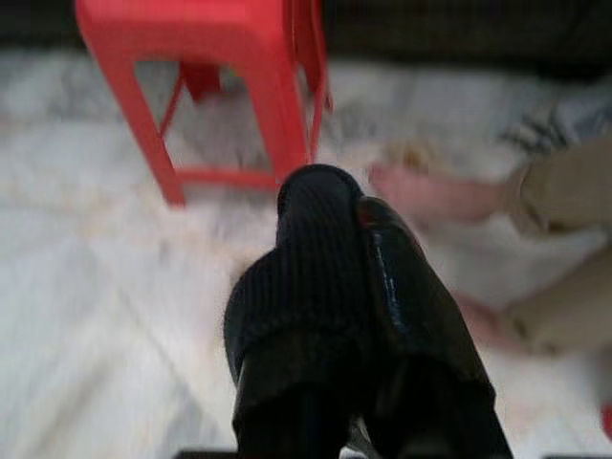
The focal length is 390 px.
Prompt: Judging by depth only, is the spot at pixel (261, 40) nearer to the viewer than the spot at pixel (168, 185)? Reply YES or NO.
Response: YES

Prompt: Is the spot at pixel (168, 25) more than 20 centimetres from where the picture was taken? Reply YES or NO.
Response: YES

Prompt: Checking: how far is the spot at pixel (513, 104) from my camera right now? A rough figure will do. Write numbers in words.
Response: ninety-one centimetres

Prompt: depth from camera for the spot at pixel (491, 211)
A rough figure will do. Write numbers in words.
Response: fifty-six centimetres

